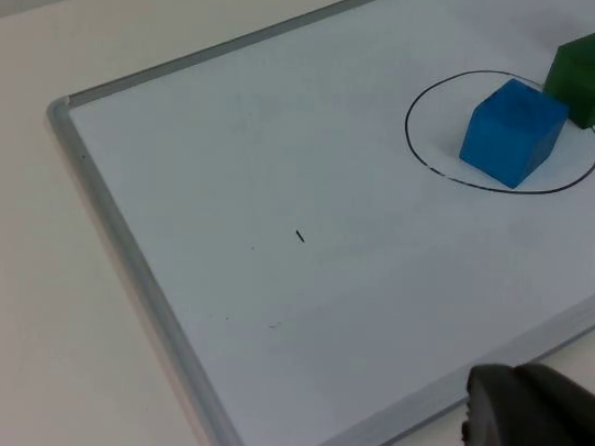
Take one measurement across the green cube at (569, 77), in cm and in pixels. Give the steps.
True size ≈ 5.9 cm
Endpoints: (569, 43), (569, 119)
Apparent size = 119 − 43 = 76 px
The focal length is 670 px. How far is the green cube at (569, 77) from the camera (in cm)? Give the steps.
Depth = focal length × true size ÷ apparent size = 670 × 5.9 ÷ 76 = 52.0 cm
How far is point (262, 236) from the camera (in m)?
0.49
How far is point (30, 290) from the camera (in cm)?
46.9
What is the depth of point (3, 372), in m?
0.43
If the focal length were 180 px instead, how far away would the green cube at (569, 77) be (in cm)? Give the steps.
Depth = focal length × true size ÷ apparent size = 180 × 5.9 ÷ 76 = 14.0 cm
